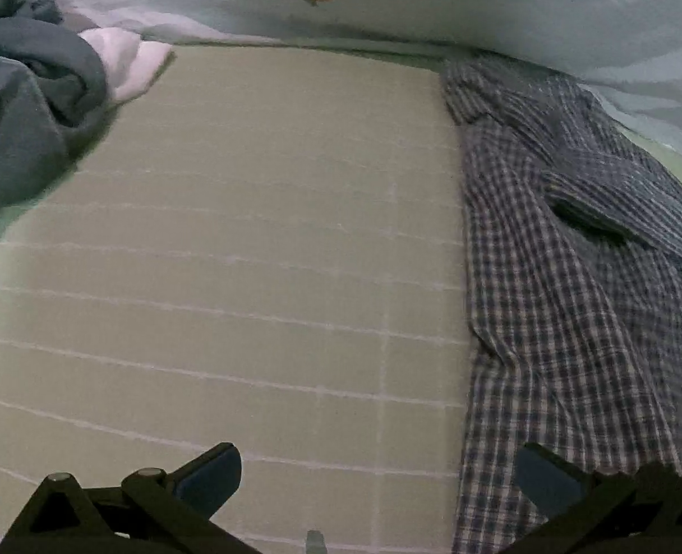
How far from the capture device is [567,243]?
11.88 inches

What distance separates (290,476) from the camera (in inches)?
8.69

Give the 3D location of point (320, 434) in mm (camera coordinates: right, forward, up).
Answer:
(-13, 238, -94)

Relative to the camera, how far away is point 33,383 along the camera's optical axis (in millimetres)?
234

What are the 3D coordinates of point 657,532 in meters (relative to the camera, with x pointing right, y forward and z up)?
(0.061, 0.051, -0.047)

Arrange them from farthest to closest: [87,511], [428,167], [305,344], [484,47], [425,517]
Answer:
[484,47] → [428,167] → [305,344] → [425,517] → [87,511]

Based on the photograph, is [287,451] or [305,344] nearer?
[287,451]

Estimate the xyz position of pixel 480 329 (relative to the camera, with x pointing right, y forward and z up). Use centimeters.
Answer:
(9.9, 28.4, -3.6)

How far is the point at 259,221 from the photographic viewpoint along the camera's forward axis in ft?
1.093

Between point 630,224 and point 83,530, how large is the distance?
0.443 m

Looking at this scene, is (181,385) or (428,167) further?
(428,167)

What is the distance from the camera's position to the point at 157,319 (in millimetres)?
274

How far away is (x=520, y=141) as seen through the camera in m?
0.387

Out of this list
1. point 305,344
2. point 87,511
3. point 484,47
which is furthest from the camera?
point 484,47

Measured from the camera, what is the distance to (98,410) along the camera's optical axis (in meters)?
0.231

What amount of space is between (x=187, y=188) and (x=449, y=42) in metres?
0.413

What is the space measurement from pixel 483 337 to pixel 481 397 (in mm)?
46

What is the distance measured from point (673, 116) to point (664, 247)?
1.392ft

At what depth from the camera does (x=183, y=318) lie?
27.6 cm

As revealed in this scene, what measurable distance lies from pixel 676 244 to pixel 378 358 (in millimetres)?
353

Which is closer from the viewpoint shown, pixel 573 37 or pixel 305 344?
pixel 305 344

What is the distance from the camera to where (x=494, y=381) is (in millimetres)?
261

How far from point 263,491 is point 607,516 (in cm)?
19.8
